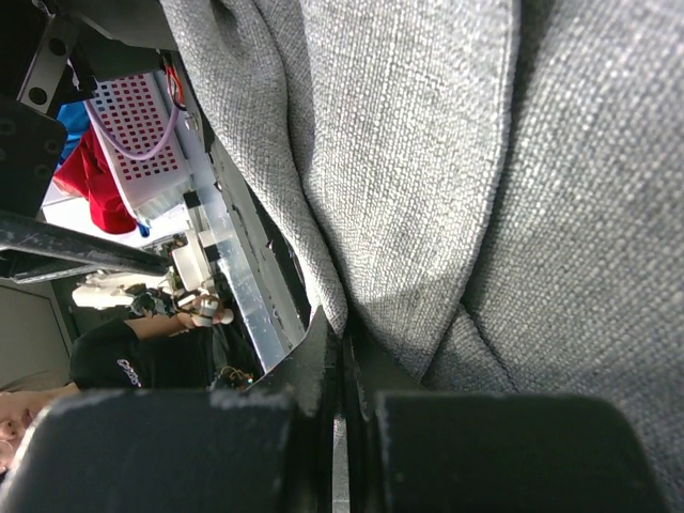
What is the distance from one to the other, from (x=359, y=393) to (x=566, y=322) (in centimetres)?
3.6

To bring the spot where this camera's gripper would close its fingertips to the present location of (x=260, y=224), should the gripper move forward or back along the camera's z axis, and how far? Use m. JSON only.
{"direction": "forward", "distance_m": 0.133}

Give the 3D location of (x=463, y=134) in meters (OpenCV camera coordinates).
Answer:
(0.019, -0.020, 0.067)

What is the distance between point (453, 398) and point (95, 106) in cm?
70.6

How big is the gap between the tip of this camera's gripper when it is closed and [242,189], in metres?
0.178

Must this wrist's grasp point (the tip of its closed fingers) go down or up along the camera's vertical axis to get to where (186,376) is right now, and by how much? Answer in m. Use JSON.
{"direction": "down", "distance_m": 0.265}

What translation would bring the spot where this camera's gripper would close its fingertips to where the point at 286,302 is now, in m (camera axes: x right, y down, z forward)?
(-0.040, 0.010, 0.144)

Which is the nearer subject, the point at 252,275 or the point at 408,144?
the point at 408,144

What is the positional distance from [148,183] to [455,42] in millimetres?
657

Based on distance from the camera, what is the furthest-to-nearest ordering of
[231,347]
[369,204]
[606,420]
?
1. [231,347]
2. [369,204]
3. [606,420]

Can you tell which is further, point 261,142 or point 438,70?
point 261,142

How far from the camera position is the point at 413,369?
10.4 cm

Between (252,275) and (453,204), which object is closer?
(453,204)

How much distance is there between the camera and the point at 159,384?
0.987m

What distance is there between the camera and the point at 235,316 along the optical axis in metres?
1.079

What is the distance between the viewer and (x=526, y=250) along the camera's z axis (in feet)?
0.219

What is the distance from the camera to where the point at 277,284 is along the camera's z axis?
0.304 m

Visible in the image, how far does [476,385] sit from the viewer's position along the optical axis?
90 mm

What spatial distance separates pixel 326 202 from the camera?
0.349 feet

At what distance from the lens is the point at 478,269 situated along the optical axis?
3.13 inches

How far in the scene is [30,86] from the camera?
15.1 cm

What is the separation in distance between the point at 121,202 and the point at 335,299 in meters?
0.623

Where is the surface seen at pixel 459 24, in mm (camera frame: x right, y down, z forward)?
(16, -34, 60)

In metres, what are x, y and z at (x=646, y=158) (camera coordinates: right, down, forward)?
(0.034, -0.012, 0.046)

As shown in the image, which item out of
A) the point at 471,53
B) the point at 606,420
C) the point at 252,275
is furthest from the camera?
the point at 252,275

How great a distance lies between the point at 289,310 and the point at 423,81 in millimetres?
240
